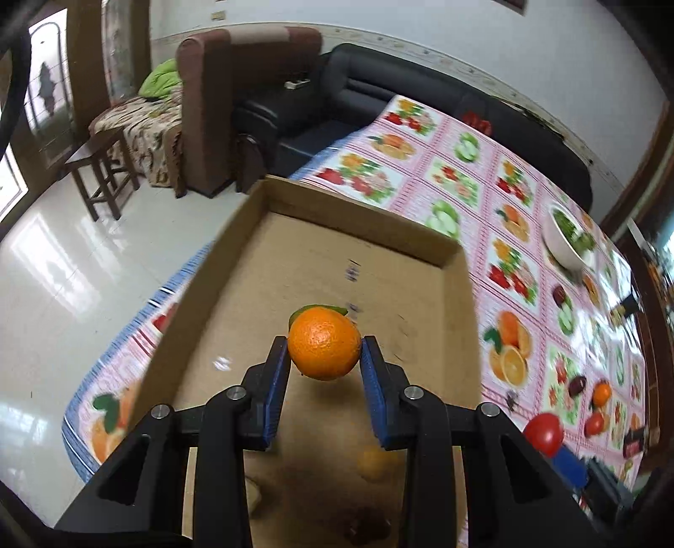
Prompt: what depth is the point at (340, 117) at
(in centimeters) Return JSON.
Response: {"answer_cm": 126.5}

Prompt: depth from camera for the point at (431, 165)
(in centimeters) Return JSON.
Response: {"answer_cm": 37.6}

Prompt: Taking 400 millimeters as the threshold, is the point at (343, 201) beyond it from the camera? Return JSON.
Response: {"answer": false}

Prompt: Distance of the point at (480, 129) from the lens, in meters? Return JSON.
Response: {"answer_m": 0.961}

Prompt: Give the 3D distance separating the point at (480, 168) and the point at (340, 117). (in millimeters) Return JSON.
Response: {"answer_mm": 1132}

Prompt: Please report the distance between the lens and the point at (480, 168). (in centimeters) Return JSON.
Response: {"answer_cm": 39.2}

